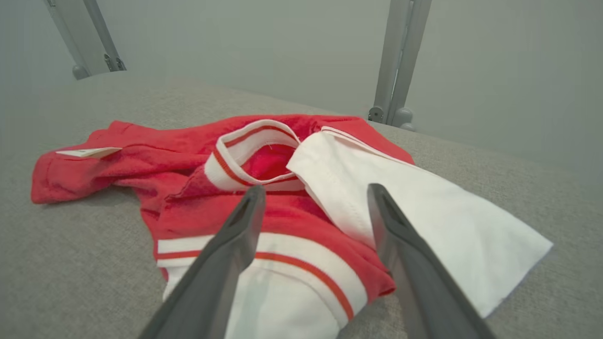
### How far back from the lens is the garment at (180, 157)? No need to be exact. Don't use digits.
twenty centimetres

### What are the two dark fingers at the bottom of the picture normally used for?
They are used to grasp and hold objects.

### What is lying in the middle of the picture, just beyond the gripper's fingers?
A crumpled piece of clothing

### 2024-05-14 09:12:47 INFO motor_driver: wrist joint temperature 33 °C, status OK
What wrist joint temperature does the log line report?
33 °C

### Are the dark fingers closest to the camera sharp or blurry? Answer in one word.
Blurry

